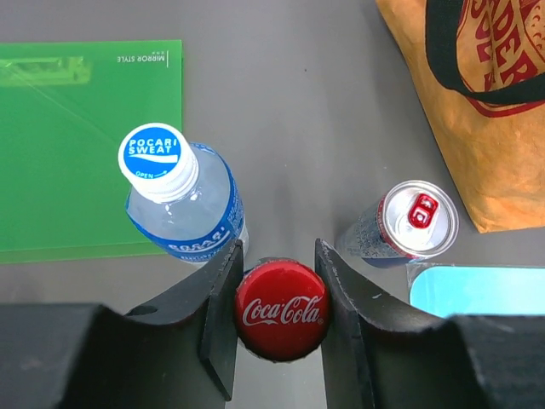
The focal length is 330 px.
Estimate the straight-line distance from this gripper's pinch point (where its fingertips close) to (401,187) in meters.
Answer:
0.113

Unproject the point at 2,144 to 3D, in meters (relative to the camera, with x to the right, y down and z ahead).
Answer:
(-0.292, -0.065, 0.351)

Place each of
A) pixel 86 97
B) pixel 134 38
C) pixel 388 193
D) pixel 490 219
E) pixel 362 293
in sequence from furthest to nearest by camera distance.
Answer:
pixel 134 38
pixel 86 97
pixel 490 219
pixel 388 193
pixel 362 293

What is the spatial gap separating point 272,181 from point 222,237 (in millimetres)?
169

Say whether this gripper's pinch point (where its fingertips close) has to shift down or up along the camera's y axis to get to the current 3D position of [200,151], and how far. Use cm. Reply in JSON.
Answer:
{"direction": "up", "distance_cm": 4.8}

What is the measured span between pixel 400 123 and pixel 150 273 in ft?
1.050

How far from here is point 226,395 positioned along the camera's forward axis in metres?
0.104

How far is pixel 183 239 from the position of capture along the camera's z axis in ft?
0.577

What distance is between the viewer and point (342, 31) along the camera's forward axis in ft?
1.384

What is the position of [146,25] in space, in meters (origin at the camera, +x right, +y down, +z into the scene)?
(-0.161, -0.222, 0.406)

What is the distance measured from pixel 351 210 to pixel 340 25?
24.5cm

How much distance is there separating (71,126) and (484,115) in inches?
15.83

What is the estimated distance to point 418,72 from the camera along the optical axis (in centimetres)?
35.2

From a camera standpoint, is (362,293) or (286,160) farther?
(286,160)

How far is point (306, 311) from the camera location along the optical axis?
0.301 feet

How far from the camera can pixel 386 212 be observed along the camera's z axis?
21.7 centimetres

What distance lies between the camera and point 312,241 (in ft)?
1.124

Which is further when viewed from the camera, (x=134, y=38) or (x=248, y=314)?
(x=134, y=38)

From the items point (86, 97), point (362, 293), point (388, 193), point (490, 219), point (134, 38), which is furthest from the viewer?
point (134, 38)

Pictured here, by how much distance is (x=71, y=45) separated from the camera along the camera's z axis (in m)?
0.388

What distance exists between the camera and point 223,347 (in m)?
0.097

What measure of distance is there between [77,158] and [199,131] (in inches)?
5.17

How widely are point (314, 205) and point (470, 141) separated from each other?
155 mm

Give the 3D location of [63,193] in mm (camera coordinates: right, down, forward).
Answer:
(-220, -12, 340)

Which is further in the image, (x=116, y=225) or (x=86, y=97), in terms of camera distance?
(x=86, y=97)

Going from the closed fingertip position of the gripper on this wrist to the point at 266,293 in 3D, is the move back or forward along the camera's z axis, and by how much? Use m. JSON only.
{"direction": "back", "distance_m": 0.057}

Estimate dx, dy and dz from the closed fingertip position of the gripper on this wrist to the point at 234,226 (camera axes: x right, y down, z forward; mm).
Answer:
(-27, -6, 59)
